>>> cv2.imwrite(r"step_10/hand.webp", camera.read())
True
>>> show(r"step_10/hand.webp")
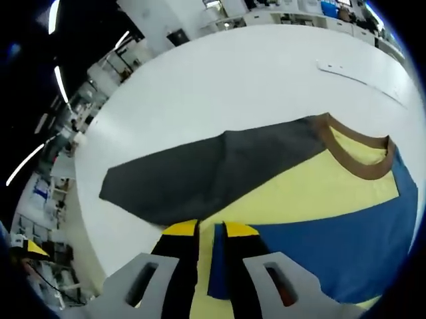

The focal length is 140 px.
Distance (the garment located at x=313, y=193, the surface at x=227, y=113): 16.8 centimeters.
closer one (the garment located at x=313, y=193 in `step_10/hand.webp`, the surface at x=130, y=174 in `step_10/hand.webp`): The garment located at x=313, y=193 in `step_10/hand.webp`.
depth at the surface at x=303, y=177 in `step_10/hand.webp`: 12.3 centimeters.
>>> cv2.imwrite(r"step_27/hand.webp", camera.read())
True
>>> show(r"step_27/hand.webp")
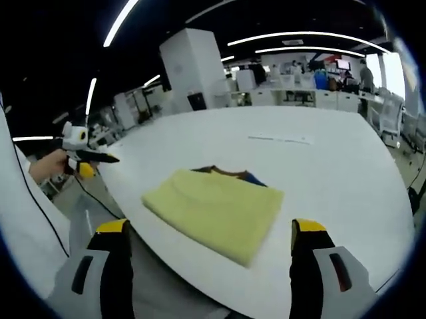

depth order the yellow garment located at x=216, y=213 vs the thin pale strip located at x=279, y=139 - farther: The thin pale strip.
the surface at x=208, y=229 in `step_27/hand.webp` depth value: 28.2 centimeters.
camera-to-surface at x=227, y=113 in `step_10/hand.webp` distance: 21.5 centimeters.
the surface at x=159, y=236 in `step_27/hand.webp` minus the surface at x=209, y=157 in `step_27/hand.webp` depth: -26.6 centimeters.
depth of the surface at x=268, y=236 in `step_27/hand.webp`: 22.9 centimeters.
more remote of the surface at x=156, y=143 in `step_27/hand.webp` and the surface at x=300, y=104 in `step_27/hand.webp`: The surface at x=300, y=104 in `step_27/hand.webp`.
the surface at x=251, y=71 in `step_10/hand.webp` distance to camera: 25.4 centimeters.
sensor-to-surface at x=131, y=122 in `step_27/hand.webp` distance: 524.1 centimeters.
